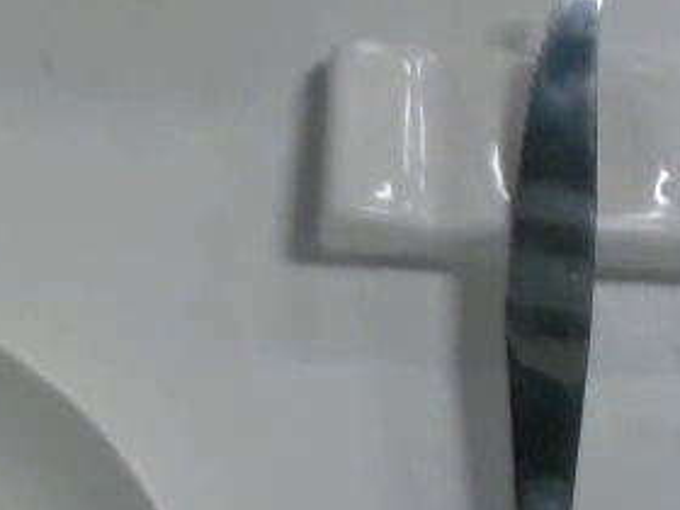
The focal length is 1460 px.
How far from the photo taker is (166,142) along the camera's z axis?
314 mm

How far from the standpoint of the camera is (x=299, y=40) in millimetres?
322

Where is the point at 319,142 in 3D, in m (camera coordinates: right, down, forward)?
(-0.004, -0.024, 0.317)

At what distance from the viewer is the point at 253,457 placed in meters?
0.300

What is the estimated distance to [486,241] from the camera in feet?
0.992

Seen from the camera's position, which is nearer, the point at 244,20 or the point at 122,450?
the point at 122,450

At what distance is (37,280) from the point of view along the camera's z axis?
30.4 centimetres

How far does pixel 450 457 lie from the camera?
304 mm

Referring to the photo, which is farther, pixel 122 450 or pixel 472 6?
pixel 472 6

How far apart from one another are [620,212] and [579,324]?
2.4 centimetres

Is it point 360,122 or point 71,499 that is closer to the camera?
point 71,499

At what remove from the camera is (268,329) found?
306 millimetres

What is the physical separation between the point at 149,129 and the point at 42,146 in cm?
2.3

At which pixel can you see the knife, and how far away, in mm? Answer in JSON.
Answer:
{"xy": [552, 404], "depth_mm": 299}

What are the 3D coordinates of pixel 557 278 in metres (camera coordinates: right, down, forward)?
(0.044, 0.005, 0.300)

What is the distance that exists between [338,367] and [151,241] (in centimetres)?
4.7

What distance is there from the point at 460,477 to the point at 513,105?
0.256 feet

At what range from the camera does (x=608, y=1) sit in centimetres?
33.2
